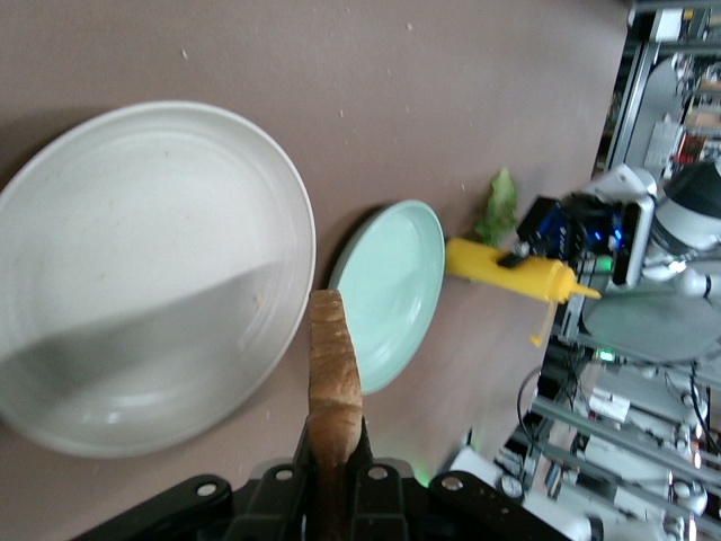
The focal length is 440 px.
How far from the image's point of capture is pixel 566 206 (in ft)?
1.64

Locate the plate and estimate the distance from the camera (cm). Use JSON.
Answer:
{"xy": [147, 272], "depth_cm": 24.0}

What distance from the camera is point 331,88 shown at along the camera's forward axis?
32.4 cm

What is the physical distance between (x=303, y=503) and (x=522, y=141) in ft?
2.23

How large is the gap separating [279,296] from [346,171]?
121 mm

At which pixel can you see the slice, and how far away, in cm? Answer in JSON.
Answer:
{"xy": [336, 383], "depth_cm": 14.8}

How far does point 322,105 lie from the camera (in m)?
0.32

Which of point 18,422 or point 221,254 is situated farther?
point 221,254

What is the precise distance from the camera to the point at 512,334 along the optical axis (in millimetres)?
976

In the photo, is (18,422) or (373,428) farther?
(373,428)

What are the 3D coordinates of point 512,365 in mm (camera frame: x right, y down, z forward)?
(362, 222, 1070)

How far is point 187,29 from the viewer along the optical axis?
9.02 inches

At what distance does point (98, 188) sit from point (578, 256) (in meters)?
0.47

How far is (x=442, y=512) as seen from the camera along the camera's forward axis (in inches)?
4.05

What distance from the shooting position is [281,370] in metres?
0.36

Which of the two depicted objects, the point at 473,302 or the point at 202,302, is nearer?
the point at 202,302

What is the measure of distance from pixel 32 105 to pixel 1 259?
67 mm

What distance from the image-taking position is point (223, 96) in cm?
25.6

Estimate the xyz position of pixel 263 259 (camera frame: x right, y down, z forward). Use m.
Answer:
(-0.071, -0.011, 0.304)
